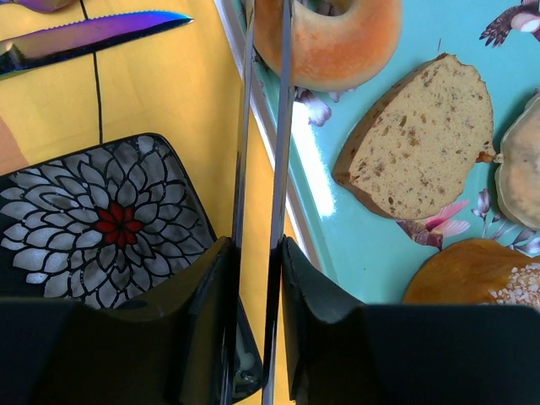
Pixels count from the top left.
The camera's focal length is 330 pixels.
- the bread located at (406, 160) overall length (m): 0.112
